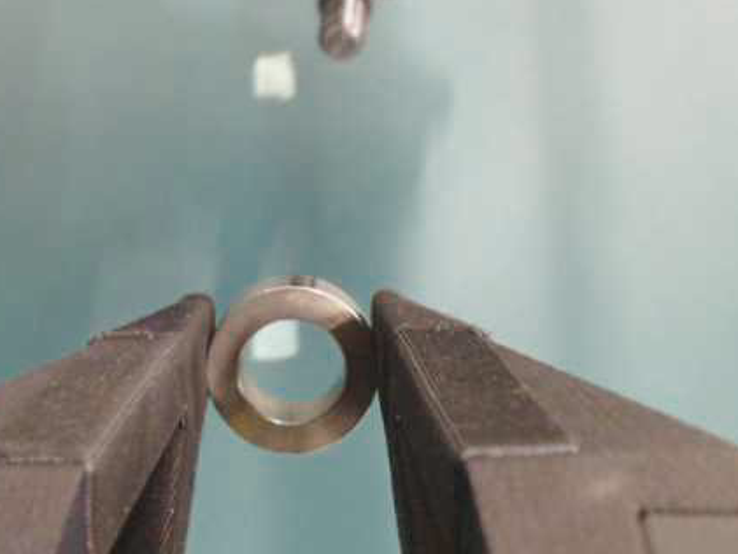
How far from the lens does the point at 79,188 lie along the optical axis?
0.32 metres

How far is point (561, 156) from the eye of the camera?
0.34m

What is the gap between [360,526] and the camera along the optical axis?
0.28 m

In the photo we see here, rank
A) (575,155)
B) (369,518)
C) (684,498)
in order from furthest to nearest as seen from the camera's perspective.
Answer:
(575,155) > (369,518) > (684,498)

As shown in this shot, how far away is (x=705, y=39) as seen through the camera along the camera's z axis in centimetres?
37.2

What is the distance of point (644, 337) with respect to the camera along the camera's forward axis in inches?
12.35

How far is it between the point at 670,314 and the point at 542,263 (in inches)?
1.50

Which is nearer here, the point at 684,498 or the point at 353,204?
the point at 684,498

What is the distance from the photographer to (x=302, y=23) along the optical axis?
1.172ft

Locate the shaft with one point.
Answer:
[346,2]

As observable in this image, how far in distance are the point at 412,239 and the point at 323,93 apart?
0.06 m

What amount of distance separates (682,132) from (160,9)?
169mm

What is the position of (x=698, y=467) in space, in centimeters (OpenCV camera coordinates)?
(2.5, 1.4, 8.4)

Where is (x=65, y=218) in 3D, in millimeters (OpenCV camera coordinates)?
(-85, -17, 311)

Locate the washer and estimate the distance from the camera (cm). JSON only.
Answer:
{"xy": [293, 435], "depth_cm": 16.3}

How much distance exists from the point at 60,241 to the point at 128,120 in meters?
0.05

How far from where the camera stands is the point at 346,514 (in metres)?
0.28

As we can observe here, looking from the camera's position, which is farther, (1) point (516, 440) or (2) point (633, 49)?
(2) point (633, 49)

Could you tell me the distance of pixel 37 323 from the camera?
0.973 ft
